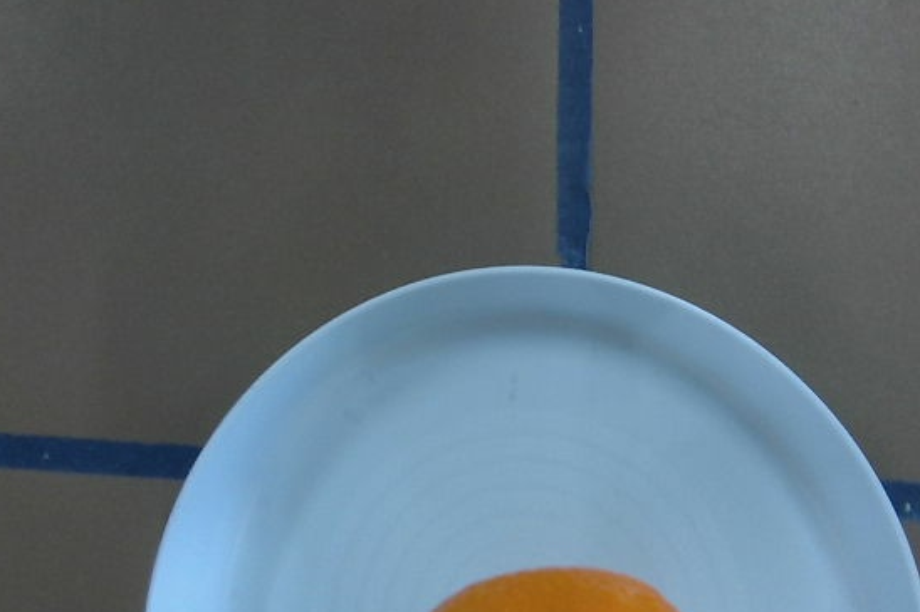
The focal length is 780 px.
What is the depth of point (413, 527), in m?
0.205
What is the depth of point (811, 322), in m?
0.208
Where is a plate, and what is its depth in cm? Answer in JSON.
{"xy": [482, 425], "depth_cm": 20.8}
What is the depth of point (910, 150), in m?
0.213
